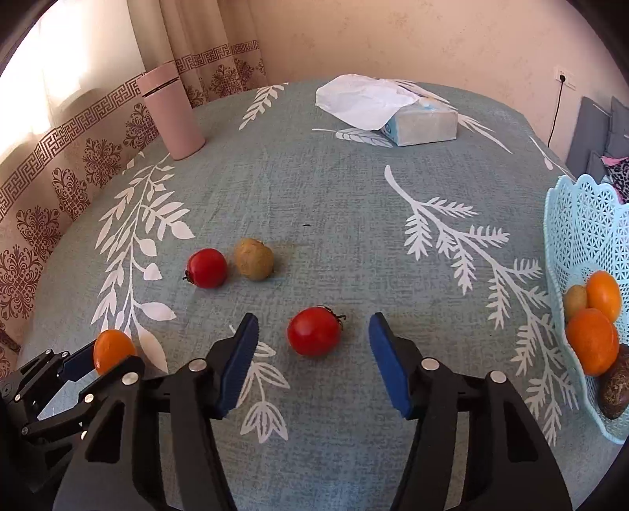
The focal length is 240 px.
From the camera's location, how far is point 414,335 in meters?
0.125

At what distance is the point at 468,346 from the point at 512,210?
14.6 cm

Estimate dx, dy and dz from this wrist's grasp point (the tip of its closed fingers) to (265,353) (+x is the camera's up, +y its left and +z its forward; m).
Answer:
(-0.020, 0.028, 0.005)

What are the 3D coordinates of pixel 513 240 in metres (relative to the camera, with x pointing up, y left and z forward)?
(0.014, -0.166, 0.148)

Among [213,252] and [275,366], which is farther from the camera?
[213,252]

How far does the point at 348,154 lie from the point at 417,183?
0.266 feet

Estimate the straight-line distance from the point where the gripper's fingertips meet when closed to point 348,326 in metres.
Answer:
0.022

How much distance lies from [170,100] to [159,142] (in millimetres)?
176

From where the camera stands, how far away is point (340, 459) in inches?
3.57

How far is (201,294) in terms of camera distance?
166 millimetres

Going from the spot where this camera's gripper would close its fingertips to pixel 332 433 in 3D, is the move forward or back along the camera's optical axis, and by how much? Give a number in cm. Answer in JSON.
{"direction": "back", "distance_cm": 2.9}

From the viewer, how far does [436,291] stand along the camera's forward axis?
0.454 feet

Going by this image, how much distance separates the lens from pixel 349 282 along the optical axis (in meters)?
0.153

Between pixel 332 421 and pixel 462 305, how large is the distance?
10.3 cm

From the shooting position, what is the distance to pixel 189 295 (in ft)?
0.546

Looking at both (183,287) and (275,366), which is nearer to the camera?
(275,366)

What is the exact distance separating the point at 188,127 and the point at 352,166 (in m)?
0.270

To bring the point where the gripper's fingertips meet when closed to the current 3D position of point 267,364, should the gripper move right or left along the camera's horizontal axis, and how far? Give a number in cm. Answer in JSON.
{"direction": "left", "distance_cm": 2.7}

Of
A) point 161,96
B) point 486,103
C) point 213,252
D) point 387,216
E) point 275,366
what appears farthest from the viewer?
point 486,103

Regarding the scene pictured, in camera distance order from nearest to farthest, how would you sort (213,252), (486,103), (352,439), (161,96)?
1. (352,439)
2. (213,252)
3. (161,96)
4. (486,103)

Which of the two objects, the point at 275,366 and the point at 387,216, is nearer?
the point at 275,366

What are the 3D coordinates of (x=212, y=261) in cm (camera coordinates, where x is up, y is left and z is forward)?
(-0.2, 6.8, 15.7)

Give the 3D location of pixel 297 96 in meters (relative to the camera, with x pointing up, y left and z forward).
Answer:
(0.284, 0.025, 0.358)

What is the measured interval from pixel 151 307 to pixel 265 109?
1.190 feet

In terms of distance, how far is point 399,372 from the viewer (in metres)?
0.074

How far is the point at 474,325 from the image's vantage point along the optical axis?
0.391ft

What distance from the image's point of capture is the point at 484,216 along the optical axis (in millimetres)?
166
